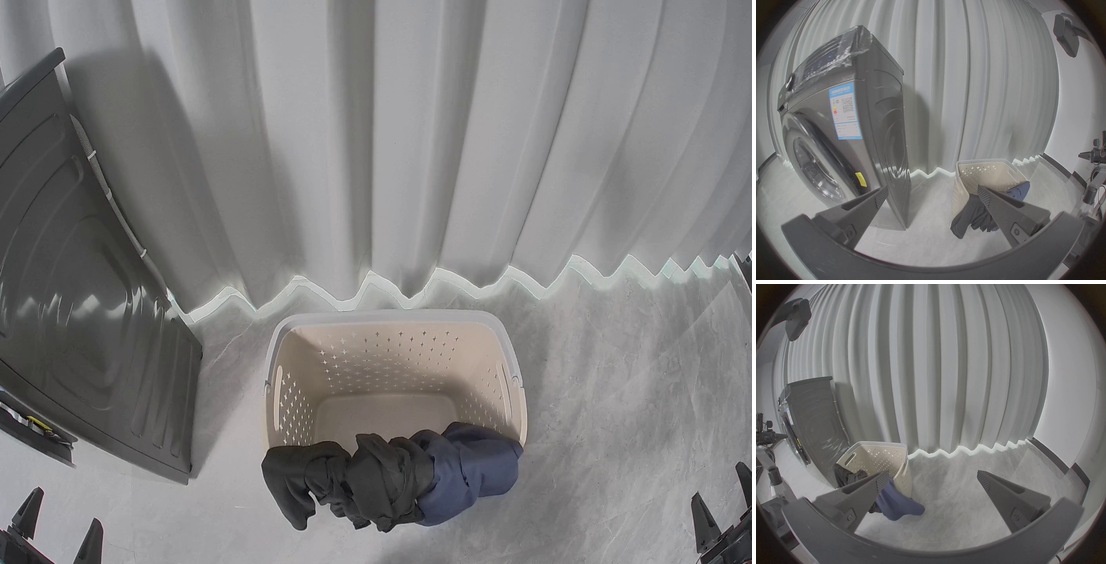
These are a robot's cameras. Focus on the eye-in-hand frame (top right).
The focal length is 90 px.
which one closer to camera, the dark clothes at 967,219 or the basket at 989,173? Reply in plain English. Out of the dark clothes at 967,219 and the basket at 989,173, closest to the camera is the dark clothes.
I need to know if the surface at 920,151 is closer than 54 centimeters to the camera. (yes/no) no
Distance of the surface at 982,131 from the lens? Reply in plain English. The surface at 982,131 sits 81.3 centimeters from the camera.
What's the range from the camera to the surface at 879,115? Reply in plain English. The estimated depth of the surface at 879,115 from the camera is 22.5 centimeters.
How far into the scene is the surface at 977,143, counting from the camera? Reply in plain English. In this image, the depth of the surface at 977,143 is roughly 78.2 centimeters.
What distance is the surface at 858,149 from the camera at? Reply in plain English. Relative to the camera, the surface at 858,149 sits at a depth of 17.5 centimeters.
